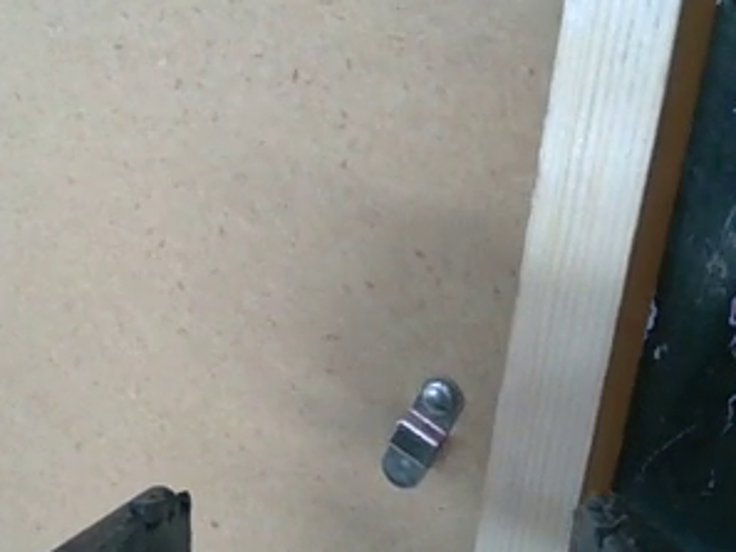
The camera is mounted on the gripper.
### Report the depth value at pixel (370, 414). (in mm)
about 185mm

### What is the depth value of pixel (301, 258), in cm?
about 18.5cm

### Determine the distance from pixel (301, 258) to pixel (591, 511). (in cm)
about 7.4cm

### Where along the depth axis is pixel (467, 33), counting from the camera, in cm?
about 16.2cm

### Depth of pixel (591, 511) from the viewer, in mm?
about 131mm

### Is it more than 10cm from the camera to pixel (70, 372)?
yes

